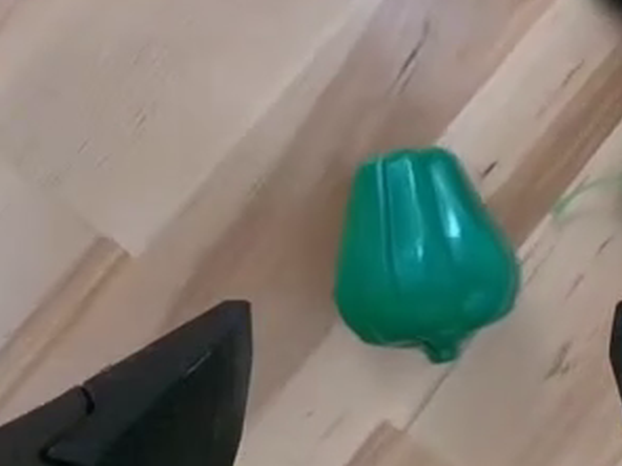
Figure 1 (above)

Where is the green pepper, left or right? right
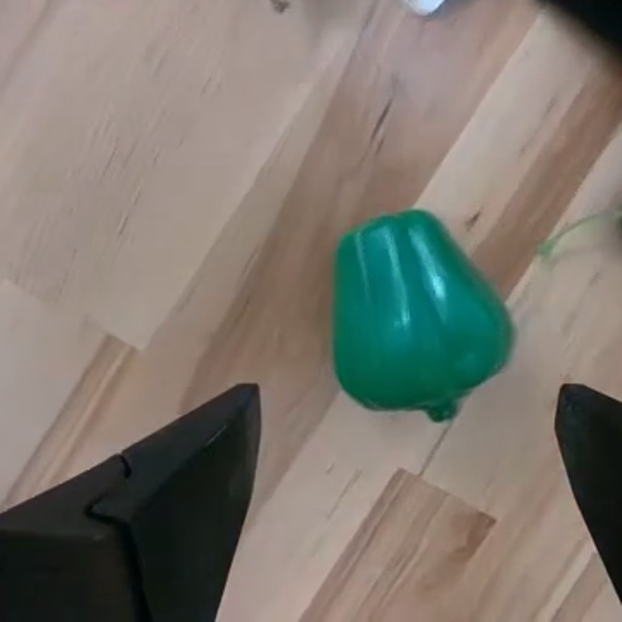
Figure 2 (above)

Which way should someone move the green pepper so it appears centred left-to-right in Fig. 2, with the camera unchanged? left
